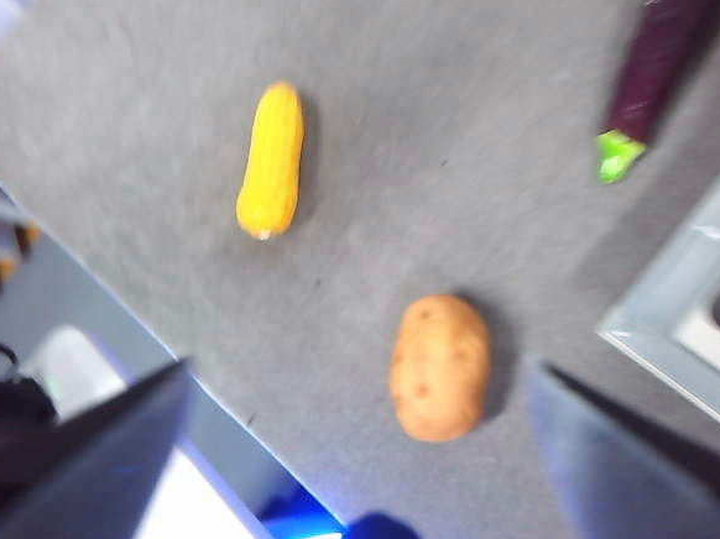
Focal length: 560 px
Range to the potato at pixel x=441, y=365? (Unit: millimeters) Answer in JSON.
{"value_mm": 338}
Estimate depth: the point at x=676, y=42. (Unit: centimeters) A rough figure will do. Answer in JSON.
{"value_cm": 36}
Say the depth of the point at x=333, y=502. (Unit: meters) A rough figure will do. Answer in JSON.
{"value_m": 0.39}
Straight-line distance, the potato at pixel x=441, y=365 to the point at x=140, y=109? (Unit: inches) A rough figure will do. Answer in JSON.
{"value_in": 16}
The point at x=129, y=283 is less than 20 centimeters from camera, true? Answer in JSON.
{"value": false}
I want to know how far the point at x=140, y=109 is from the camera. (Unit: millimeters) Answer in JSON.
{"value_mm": 562}
